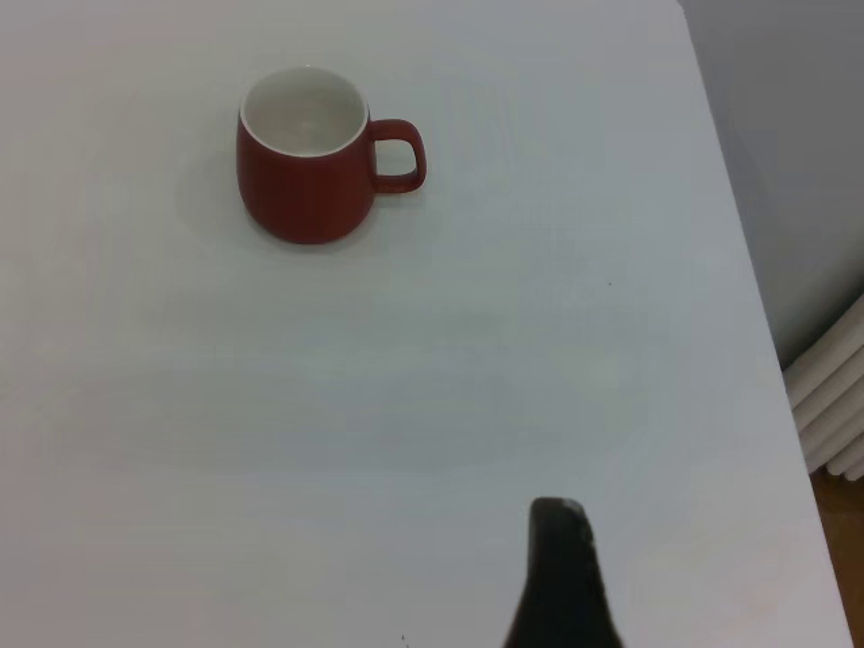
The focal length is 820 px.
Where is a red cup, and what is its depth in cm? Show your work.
Pixel: (307, 159)
Opposite edges: (270, 76), (363, 218)
Size in the image = √((363 - 270)² + (218 - 76)²) = 170 px
True size ≈ 10.9 cm
Depth = focal length × true size / size in the image = 820 × 10.9 / 170 = 52.6 cm
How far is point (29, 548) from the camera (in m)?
0.436
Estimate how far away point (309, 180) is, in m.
0.497
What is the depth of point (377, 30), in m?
0.661
